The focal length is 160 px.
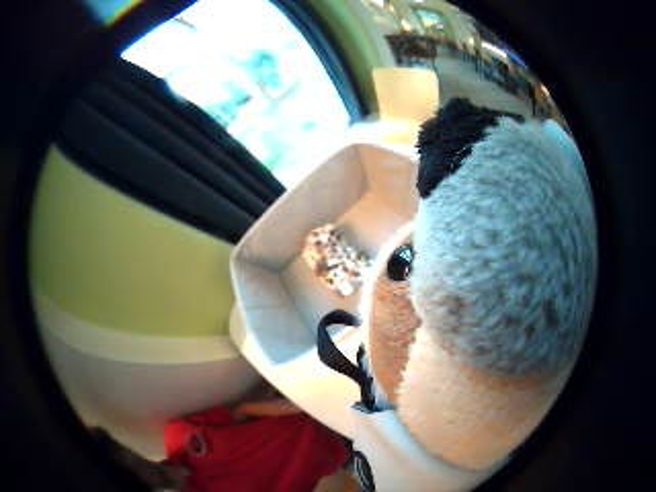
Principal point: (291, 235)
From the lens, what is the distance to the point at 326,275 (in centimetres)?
31.2

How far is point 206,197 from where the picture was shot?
56.0cm

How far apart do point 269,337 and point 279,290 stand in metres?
0.145

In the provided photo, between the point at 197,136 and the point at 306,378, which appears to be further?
the point at 197,136

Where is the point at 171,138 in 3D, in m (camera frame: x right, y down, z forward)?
(-0.432, -0.350, 0.421)

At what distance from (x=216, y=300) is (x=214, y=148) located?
1.921 feet

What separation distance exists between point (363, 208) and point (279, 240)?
224 mm

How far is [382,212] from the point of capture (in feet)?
1.125

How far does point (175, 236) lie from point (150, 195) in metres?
0.238

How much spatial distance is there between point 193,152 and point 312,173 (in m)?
0.497

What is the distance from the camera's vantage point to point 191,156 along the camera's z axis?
1.638 ft

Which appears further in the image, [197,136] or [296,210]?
[197,136]

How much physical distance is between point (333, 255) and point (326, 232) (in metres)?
0.050

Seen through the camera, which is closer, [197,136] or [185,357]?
[185,357]

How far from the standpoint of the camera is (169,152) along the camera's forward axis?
44.3cm

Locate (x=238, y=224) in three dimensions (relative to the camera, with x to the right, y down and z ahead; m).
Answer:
(-0.235, -0.050, 0.692)

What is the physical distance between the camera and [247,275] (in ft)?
1.114

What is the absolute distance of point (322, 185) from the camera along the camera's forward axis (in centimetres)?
31.9

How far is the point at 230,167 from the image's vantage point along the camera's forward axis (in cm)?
63.5

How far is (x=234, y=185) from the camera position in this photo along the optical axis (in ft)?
2.135

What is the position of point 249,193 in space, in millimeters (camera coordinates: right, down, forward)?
(-196, -195, 712)
